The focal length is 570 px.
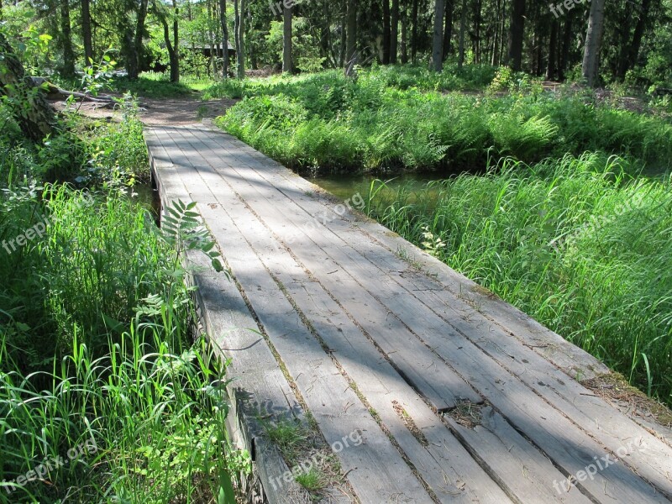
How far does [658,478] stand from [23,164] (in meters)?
6.91

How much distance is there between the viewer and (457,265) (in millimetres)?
5098

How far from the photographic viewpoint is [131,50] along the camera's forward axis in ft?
86.5

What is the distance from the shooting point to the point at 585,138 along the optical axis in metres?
11.7

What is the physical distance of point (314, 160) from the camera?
9984mm

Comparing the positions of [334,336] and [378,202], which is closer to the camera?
[334,336]

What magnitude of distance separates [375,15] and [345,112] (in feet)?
89.5

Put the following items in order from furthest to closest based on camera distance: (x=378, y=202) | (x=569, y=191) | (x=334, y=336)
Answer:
(x=378, y=202) → (x=569, y=191) → (x=334, y=336)

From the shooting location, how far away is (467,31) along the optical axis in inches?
1757

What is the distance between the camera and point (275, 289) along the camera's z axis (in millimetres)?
3711

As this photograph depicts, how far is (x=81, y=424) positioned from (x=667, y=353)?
3.56m

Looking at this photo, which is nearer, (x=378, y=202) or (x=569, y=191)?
(x=569, y=191)

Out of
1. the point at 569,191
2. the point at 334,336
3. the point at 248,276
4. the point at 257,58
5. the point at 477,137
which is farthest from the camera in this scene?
the point at 257,58

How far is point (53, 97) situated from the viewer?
1528cm

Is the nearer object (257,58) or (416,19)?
(416,19)

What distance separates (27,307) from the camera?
3850mm

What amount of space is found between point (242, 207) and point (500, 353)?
11.4ft

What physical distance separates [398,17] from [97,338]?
120 feet

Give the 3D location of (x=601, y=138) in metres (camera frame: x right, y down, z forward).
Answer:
(5.41, -2.32, 11.58)

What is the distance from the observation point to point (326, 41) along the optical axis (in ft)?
136

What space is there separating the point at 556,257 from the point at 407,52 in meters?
45.1

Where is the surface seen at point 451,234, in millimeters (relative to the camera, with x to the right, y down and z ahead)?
(1221, -182, 6000)

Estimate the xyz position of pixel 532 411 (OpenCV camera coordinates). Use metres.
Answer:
(0.85, 0.69, 2.46)
